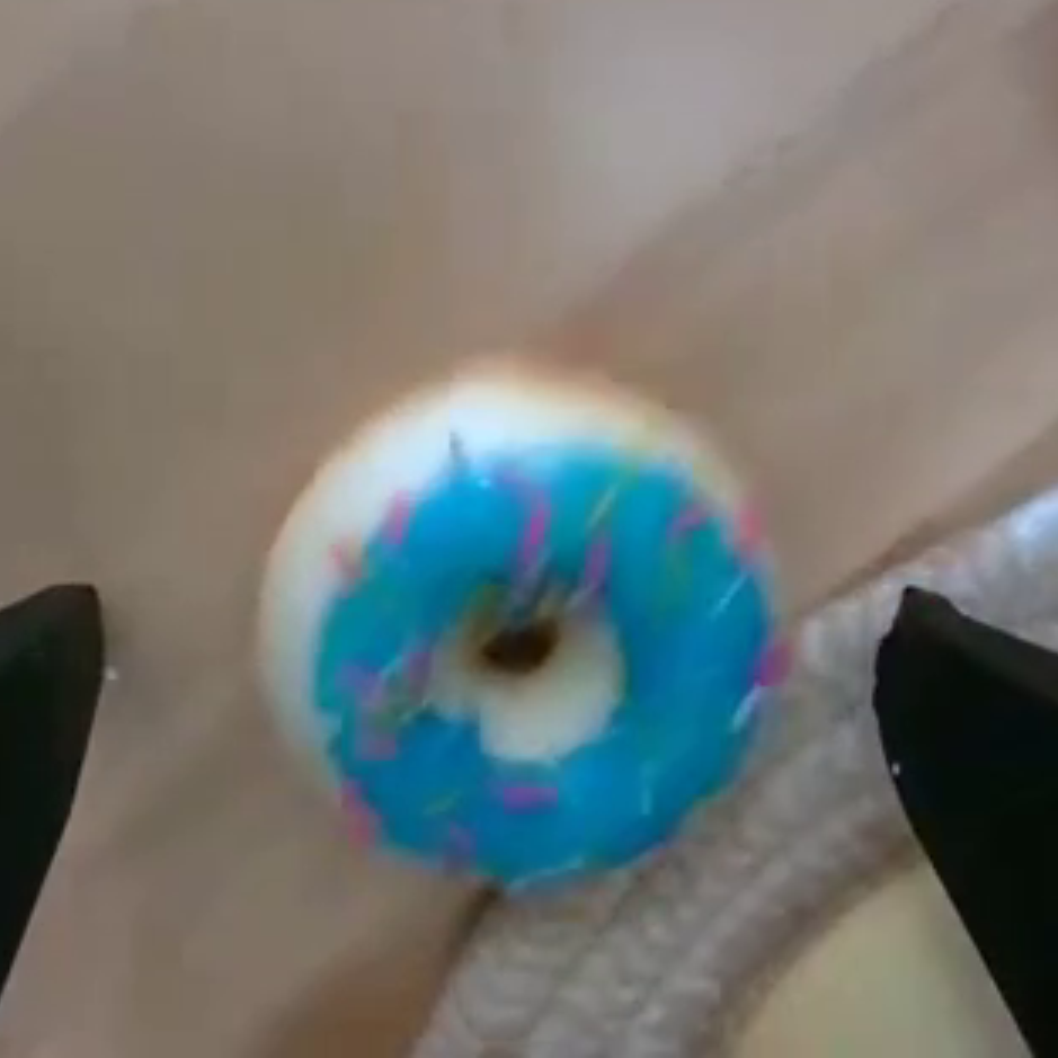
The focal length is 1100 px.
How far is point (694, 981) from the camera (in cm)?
12.0
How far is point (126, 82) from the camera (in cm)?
10.1
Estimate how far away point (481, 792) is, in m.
0.104
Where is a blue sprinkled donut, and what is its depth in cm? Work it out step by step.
Position in the image: (525, 654)
Edges: (375, 419), (673, 833)
Span in pixels = √((673 − 375)² + (833 − 419)²) = 510 px
Actual span ≈ 5.0 cm
Distance = focal length × actual span ÷ span in pixels = 1100 × 5.0 ÷ 510 = 10.8 cm
